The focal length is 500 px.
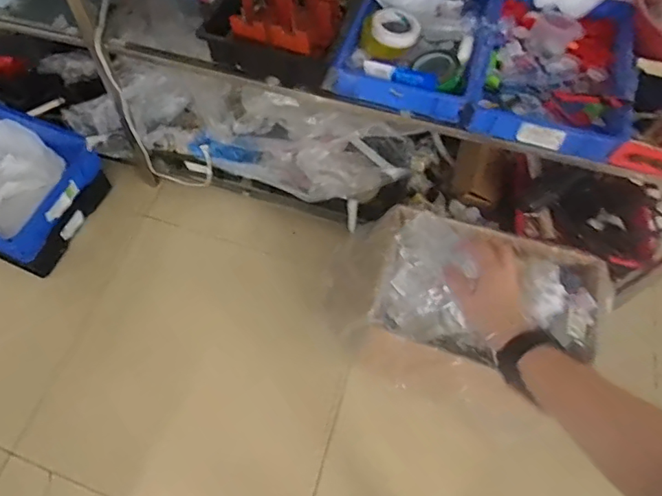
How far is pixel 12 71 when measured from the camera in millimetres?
1480

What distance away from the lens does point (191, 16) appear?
4.456 feet

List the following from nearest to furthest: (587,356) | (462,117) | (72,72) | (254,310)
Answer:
(462,117) < (587,356) < (254,310) < (72,72)

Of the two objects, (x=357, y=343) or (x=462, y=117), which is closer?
(x=462, y=117)

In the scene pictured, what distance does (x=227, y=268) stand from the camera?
4.476 feet

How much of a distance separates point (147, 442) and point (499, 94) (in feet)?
3.842

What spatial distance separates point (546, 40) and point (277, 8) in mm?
582

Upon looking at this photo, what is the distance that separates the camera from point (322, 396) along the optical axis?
54.52 inches

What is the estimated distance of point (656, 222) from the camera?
54.83 inches

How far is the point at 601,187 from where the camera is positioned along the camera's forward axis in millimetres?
1414

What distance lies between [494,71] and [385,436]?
0.924 metres

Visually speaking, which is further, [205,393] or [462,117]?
[205,393]

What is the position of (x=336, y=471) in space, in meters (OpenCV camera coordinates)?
(0.002, 0.574, 1.357)

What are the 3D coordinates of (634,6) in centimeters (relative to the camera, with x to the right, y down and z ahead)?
(60.5, -49.6, 108.7)

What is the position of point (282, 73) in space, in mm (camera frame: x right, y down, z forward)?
(-110, -382, 1067)

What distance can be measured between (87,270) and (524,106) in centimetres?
137.9

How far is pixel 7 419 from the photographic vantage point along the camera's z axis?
1248 mm

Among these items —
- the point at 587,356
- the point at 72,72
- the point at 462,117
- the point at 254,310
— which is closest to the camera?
the point at 462,117

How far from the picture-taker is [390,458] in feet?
4.438

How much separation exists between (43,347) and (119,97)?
74.1 centimetres

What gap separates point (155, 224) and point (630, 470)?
1510 millimetres

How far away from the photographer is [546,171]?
4.767 feet

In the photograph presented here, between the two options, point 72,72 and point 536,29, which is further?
point 72,72
